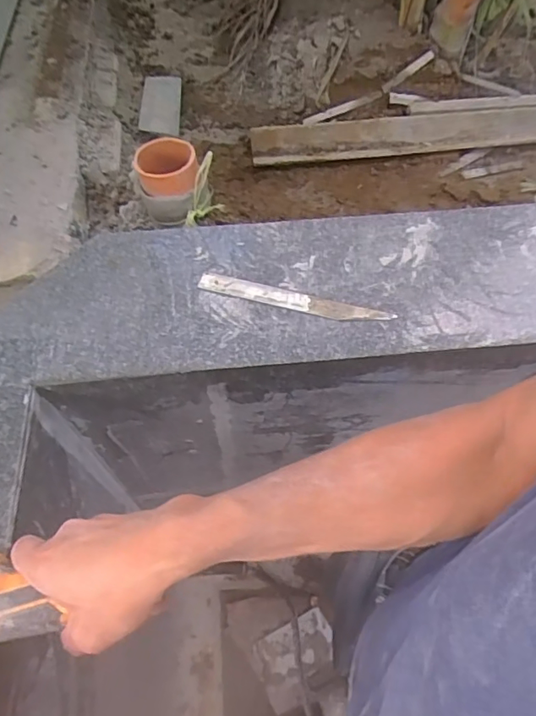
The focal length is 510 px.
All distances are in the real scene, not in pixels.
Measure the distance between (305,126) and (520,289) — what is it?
47.2 cm

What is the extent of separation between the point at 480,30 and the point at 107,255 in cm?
78.3

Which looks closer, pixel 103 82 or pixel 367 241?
pixel 367 241

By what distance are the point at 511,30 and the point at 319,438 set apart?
79.3 cm

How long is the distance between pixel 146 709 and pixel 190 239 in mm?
1119

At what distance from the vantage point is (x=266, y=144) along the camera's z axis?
0.864 meters

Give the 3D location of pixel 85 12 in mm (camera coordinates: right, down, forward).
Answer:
(-374, -708, 1039)

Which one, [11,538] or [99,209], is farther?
[99,209]

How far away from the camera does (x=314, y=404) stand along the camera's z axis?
2.139 ft

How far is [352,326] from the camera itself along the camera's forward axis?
572 millimetres

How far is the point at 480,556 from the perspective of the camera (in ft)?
0.625

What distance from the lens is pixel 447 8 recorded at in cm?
85.0

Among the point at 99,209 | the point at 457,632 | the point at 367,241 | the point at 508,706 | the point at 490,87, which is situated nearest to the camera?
the point at 508,706

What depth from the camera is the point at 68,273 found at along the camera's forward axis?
61.8 centimetres

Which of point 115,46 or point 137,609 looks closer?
point 137,609

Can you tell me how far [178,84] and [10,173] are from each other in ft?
1.355

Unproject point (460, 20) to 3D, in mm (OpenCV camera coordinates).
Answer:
(333, -584, 878)

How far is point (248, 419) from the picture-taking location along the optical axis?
2.193ft

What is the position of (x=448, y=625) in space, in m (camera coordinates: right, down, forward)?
(0.069, 0.102, 0.195)

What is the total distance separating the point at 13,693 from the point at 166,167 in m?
0.623

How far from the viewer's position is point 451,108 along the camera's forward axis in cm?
86.8

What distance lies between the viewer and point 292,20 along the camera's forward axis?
3.296ft

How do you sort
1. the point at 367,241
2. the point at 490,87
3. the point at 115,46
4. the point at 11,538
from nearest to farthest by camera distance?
the point at 11,538 < the point at 367,241 < the point at 490,87 < the point at 115,46
